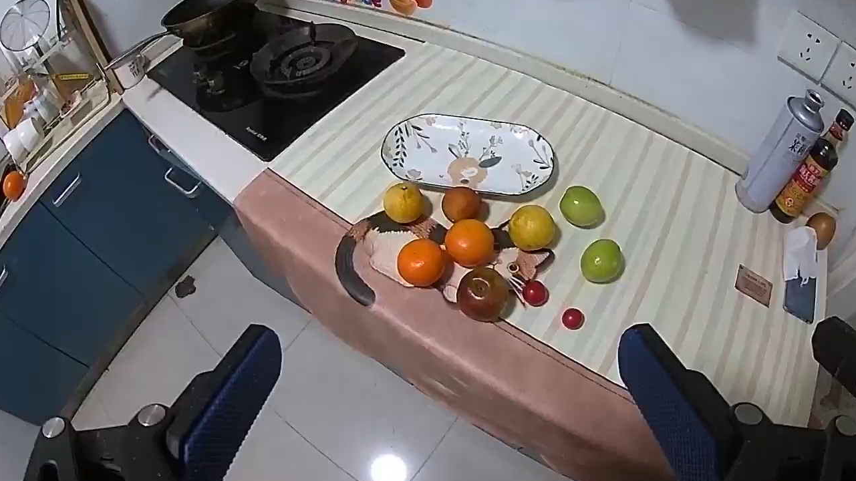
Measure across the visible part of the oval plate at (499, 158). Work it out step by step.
True size ≈ 28.4 cm
Edge pixels: (382, 143), (554, 165)
Apparent size = sqrt((554 - 382)^2 + (165 - 143)^2) = 173 px
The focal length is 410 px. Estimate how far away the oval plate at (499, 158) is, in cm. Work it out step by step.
Depth = focal length * true size / apparent size = 410 * 28.4 / 173 = 67.3 cm
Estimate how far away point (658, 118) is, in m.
0.69
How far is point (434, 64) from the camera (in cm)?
84.9
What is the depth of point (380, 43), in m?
0.91
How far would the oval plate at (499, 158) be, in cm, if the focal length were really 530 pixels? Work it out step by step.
Depth = focal length * true size / apparent size = 530 * 28.4 / 173 = 87.0 cm
